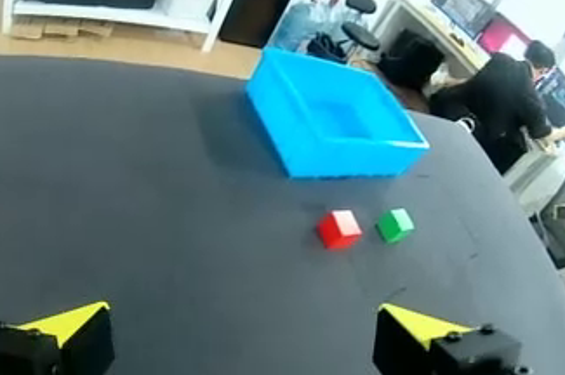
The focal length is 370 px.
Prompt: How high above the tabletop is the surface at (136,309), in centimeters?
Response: 0.0

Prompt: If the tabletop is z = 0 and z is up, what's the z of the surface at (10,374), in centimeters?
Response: 16.7

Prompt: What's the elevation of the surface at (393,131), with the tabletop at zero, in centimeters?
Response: 4.0

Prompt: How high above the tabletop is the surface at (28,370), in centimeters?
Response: 17.2

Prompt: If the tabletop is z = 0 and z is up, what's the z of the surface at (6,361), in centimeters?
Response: 16.9

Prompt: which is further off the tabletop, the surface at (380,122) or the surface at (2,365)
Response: surface at (2,365)

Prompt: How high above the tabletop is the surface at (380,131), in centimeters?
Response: 2.2

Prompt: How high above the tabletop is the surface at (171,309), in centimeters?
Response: 0.0

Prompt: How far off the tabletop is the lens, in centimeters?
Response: 25.7

